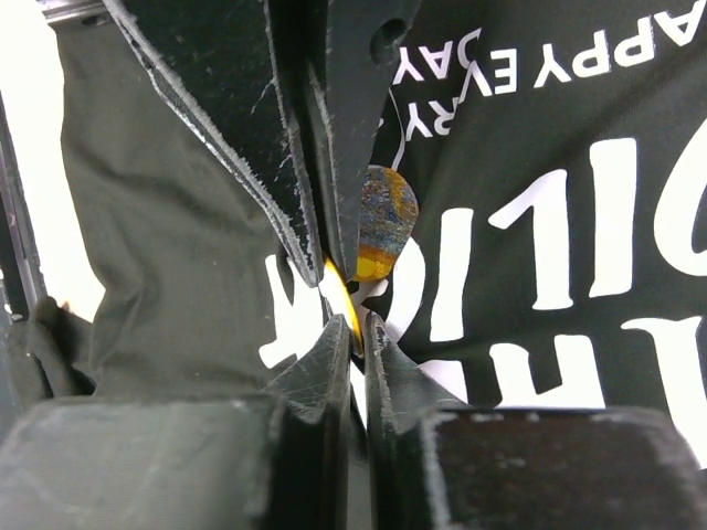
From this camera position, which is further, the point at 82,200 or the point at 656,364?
the point at 82,200

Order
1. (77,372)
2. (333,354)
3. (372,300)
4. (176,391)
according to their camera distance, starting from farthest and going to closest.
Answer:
(77,372) → (176,391) → (372,300) → (333,354)

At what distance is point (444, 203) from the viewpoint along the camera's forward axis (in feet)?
0.47

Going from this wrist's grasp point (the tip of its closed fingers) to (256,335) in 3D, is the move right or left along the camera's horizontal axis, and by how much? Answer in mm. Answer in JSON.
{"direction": "left", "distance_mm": 45}

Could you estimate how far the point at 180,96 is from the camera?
6.9 cm

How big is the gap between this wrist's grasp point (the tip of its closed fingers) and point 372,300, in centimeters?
1.3

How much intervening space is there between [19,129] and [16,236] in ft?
0.22

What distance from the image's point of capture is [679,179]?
0.396ft

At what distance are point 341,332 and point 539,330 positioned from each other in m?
0.07

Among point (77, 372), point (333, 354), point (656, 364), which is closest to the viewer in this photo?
point (333, 354)

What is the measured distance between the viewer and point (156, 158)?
204mm

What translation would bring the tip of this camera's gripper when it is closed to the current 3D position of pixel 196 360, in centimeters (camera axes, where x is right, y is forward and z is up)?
(-7.7, 5.5, -2.4)

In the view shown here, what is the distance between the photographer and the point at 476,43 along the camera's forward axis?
139 mm

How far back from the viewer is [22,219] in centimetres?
26.9

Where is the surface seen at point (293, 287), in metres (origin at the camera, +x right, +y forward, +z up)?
(-0.029, 0.180, -0.007)

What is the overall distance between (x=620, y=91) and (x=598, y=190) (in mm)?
29

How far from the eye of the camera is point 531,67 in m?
0.13

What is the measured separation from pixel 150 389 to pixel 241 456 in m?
0.21

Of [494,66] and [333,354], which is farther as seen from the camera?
[494,66]

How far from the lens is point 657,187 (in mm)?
123

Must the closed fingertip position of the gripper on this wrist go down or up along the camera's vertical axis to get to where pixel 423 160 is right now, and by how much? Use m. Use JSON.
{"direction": "up", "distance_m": 0.056}

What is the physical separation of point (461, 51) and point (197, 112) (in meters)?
0.10

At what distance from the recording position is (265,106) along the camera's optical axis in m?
0.08

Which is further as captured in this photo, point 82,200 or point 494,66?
point 82,200

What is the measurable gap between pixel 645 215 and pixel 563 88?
0.148ft

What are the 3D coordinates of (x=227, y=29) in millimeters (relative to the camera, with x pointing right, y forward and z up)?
(-19, 61, 34)

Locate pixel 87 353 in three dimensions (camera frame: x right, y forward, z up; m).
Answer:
(-0.153, 0.240, -0.046)
